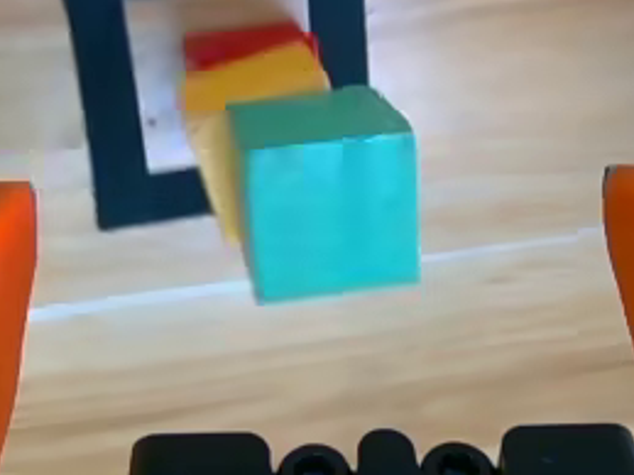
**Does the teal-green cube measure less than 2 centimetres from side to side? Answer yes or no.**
No.

